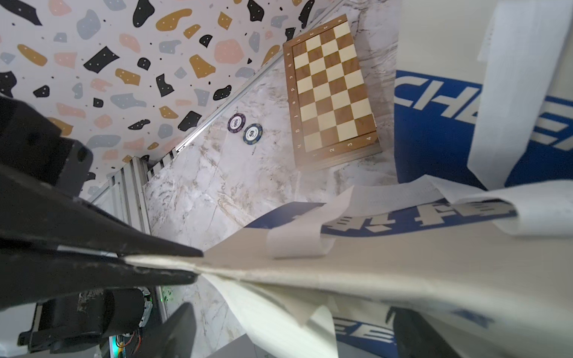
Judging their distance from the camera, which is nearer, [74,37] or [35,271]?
[35,271]

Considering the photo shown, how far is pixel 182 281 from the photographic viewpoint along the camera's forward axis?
0.354ft

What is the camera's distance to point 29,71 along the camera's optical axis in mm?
415

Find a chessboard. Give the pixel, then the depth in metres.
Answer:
(333, 87), 0.378 metres

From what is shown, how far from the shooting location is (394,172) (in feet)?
1.067

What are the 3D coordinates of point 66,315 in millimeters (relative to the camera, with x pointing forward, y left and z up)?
(326, 271, -157)

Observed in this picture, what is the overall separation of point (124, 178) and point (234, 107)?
12.11 inches

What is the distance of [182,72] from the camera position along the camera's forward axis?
1.697 feet

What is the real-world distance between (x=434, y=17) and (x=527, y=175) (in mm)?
110

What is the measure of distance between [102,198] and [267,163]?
433 millimetres

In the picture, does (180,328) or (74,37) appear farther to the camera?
(74,37)

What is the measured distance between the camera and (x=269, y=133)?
446mm

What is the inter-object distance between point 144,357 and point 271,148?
37.5 cm

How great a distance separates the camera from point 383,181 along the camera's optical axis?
12.88 inches

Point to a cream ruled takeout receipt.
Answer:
(278, 322)

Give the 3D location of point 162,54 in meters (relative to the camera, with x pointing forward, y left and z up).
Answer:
(0.478, 0.233, 0.219)

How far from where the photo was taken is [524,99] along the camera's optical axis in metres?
0.119

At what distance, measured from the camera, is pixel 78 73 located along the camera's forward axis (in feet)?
1.458

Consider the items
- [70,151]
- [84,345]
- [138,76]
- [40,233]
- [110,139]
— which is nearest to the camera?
[40,233]
